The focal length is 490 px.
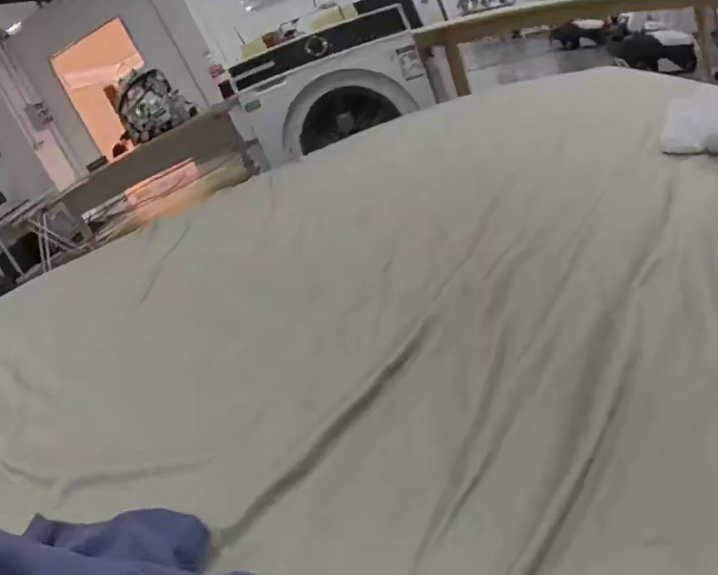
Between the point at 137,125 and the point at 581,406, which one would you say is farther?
the point at 137,125

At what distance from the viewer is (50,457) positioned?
0.381 metres

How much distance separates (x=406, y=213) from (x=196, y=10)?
6620mm

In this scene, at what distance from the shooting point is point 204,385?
40.4 centimetres

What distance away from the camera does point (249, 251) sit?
64.9 centimetres

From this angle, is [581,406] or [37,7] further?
[37,7]

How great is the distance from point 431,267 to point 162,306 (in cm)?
34.9

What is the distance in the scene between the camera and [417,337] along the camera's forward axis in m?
0.364

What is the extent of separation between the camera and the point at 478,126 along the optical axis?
2.750 ft

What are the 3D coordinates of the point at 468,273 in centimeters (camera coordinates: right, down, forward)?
(9.3, -1.4, 42.0)

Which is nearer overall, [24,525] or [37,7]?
[24,525]

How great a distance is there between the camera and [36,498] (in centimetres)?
33.5

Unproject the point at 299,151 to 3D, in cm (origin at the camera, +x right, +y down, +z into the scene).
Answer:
(-18.9, -46.5, 165.7)

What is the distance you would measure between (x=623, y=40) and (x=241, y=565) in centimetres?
470.6

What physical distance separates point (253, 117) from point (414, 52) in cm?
55.9

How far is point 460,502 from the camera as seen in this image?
0.777 feet

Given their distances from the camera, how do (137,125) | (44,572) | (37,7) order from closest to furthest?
(44,572) < (137,125) < (37,7)

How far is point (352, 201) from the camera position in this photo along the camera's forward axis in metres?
0.687

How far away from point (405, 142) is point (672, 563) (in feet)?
2.699

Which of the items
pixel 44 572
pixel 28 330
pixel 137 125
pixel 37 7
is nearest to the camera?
pixel 44 572

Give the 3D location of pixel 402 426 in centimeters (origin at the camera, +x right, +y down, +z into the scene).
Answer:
(2.8, 8.4, 29.5)

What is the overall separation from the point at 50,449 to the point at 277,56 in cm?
142.4

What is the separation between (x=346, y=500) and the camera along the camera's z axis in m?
0.259
